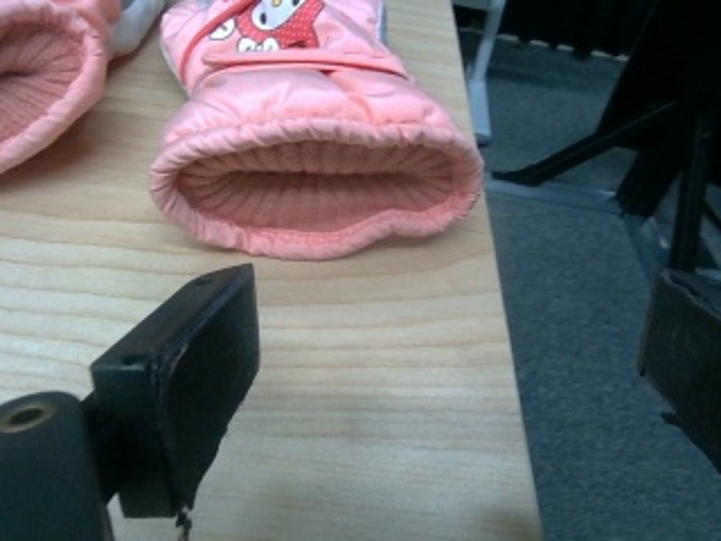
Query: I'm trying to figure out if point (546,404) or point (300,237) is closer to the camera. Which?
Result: Of point (546,404) and point (300,237), the lower depth value goes to point (300,237).
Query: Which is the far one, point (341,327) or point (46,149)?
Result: Comparing point (46,149) and point (341,327), the more distant object is point (46,149).
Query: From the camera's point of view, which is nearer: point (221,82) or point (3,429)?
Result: In the depth comparison of point (221,82) and point (3,429), the closer one is point (3,429).
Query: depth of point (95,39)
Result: The estimated depth of point (95,39) from the camera is 6.5 in.
